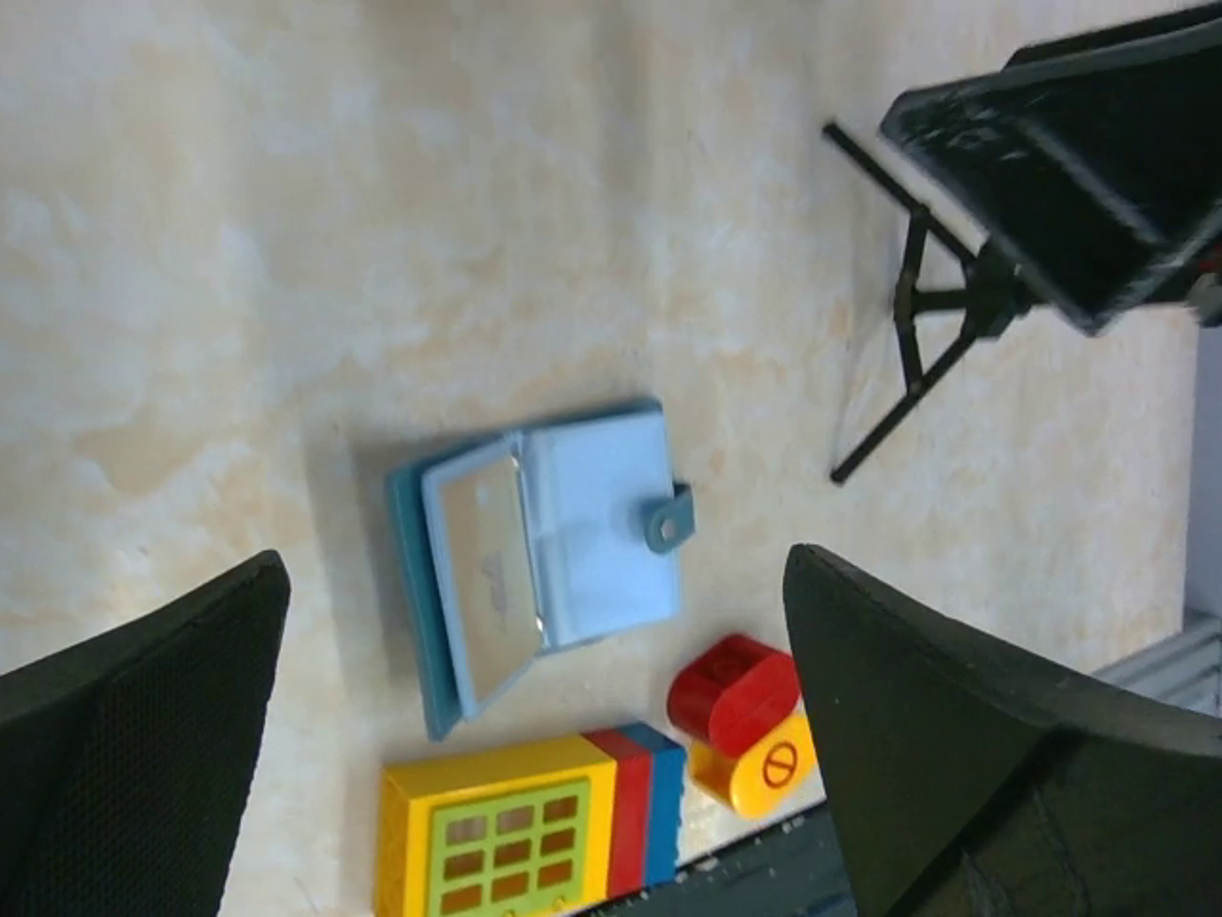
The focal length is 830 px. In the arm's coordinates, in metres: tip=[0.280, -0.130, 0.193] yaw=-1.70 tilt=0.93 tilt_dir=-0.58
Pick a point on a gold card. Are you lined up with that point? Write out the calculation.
Gold card: pixel (484, 524)
Where the gripper would land if lowered vertically: (291, 483)
Offset right in the image ~ 0.067 m
Offset up in the image ~ -0.017 m
Image right, in the arm's axes = (cos(yaw), sin(yaw)) = (cos(-1.70), sin(-1.70)) = (-0.129, -0.992)
Image up, in the arm's axes = (-sin(yaw), cos(yaw)) = (0.992, -0.129)
Move = offset right * image right + offset up * image up = 0.067 * (-0.129, -0.992) + (-0.017) * (0.992, -0.129) = (-0.026, -0.064) m
Goal = tip + move = (0.280, -0.130) + (-0.026, -0.064) = (0.254, -0.194) m
Length of the move = sqrt((-0.026)**2 + (-0.064)**2) = 0.069 m
Lined up (within 0.02 m)? 0.069 >= 0.02, so no
